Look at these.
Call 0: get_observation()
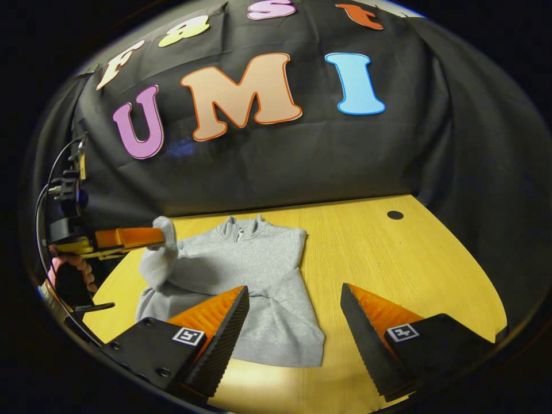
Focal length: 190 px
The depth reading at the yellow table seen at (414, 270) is 0.290 m.
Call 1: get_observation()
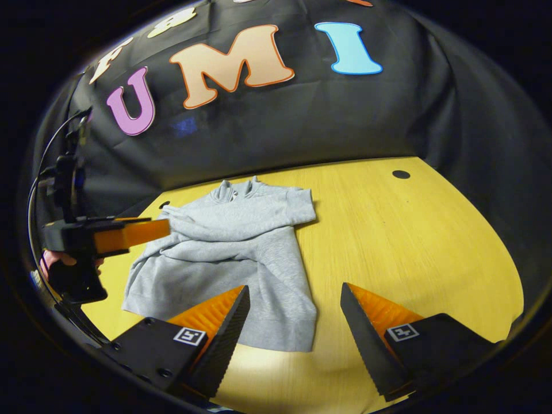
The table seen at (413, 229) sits 0.269 m from the camera.
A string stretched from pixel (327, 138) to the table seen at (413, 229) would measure 0.402 m.
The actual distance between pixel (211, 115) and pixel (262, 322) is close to 0.634 m.
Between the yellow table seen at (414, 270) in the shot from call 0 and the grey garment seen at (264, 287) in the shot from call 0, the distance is 0.321 m.
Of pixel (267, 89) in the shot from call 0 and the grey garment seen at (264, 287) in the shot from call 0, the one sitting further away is pixel (267, 89) in the shot from call 0.
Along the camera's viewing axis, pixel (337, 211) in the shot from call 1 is 0.374 m out.
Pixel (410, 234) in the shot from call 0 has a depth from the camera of 0.391 m.
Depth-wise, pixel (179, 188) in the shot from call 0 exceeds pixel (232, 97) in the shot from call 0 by 0.162 m.
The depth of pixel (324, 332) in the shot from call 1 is 0.179 m.
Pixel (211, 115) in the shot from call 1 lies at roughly 0.512 m from the camera.
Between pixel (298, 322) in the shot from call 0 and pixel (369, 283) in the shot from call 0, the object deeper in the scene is pixel (369, 283) in the shot from call 0.
